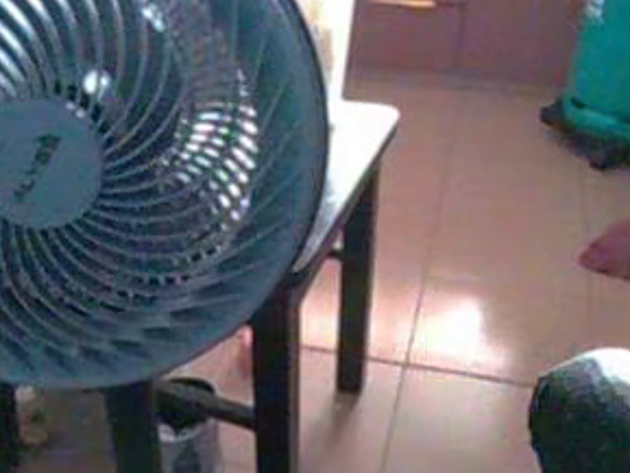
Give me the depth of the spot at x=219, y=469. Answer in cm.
The camera is 100.1 cm from the spot at x=219, y=469.
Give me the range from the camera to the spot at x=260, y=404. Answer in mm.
825 mm from the camera.
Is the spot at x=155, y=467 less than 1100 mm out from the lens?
Yep.
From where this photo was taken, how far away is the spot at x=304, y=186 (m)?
The depth is 0.403 m.
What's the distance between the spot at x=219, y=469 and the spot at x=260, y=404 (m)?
It comes to 0.216 m.
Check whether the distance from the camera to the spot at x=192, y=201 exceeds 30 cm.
Yep.
